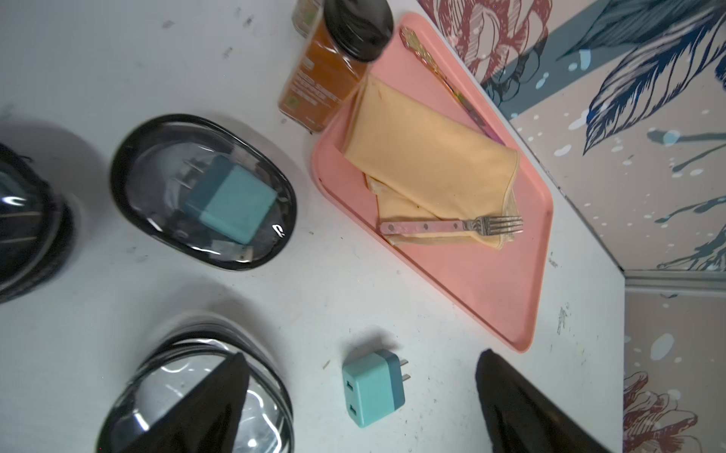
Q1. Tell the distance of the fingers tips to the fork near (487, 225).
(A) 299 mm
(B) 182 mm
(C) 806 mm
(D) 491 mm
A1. A

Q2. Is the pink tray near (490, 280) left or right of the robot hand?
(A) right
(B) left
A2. A

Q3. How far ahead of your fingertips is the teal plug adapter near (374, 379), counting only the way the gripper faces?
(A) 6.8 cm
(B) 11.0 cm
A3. A

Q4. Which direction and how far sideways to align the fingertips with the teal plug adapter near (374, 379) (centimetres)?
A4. right 1.1 cm

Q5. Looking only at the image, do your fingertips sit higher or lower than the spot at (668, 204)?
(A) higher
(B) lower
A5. B

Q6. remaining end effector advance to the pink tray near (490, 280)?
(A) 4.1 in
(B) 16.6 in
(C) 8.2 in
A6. C

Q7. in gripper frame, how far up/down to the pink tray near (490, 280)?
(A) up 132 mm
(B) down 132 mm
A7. B

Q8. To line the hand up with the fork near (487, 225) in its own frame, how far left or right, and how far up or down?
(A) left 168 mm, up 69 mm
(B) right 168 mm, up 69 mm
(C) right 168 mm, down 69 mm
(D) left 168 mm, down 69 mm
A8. C

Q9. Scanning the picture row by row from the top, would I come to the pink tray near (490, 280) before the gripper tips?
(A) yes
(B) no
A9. A

